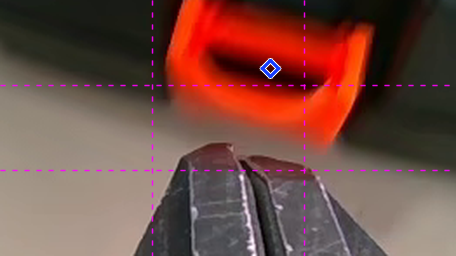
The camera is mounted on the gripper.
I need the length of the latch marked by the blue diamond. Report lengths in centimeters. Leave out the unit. 3.1
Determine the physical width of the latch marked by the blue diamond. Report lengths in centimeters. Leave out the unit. 1.7
